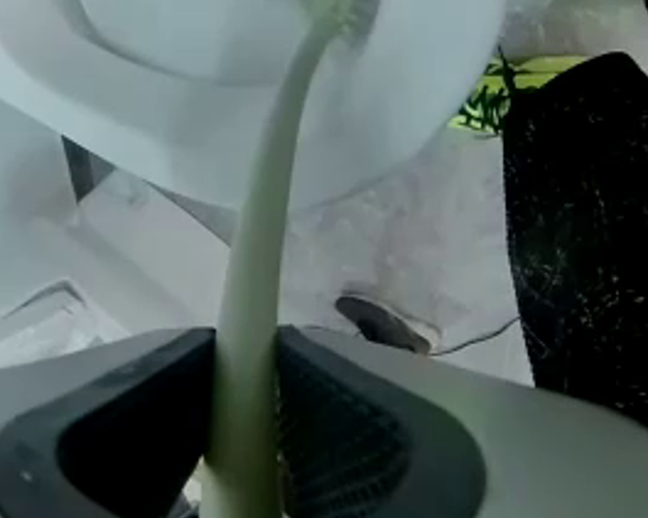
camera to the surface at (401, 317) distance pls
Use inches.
~41.4 in.
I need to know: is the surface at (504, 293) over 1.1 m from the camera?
Nope.
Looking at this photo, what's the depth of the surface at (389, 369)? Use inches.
~3.8 in.
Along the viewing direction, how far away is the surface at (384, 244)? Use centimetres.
~89.5 cm.
